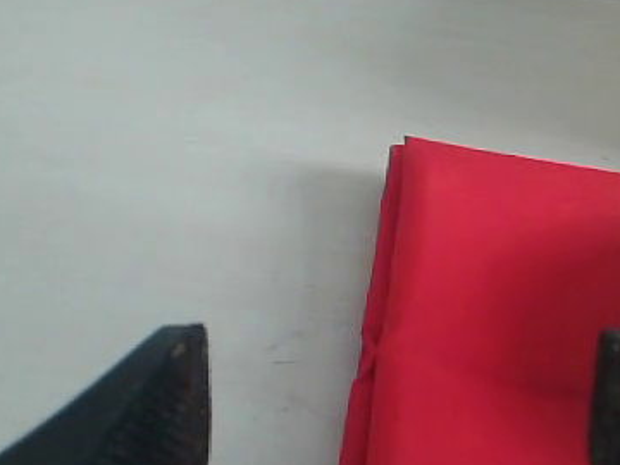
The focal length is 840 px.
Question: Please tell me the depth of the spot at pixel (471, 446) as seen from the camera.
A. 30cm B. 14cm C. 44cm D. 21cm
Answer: A

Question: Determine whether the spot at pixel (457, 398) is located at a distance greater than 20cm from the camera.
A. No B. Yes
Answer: B

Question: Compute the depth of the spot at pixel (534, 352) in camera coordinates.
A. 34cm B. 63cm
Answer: A

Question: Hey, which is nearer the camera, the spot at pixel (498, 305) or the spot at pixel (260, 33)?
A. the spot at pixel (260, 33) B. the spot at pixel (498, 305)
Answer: B

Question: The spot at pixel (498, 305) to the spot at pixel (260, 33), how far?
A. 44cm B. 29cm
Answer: B

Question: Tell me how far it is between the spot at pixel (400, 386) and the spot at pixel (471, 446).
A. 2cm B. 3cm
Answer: B

